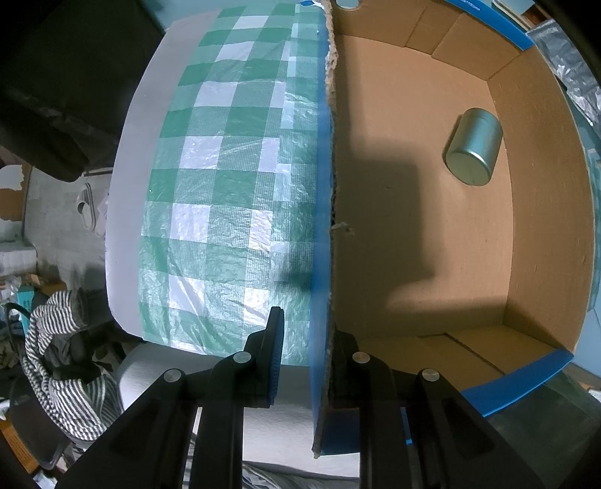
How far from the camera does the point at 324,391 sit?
0.227ft

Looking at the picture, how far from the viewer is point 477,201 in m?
0.160

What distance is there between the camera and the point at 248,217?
0.162 m

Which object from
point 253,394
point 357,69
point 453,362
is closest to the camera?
point 253,394

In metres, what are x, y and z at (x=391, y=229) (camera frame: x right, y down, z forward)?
(0.069, -0.017, 0.162)

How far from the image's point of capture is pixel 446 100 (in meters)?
0.154

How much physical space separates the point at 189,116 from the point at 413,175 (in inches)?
7.67

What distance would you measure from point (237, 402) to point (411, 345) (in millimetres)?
142

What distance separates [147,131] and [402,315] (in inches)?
10.89

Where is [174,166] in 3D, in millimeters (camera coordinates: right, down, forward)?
(-103, -71, 160)

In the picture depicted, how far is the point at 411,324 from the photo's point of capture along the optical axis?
0.166m

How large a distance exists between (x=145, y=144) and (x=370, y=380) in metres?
0.236

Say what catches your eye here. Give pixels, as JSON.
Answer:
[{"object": "box", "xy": [526, 226]}]

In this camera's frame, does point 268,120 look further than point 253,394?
Yes

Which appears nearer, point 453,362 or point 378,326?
point 453,362

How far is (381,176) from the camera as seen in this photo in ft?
0.525

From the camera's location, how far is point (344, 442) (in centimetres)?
6.5

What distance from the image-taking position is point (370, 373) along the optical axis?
0.227ft
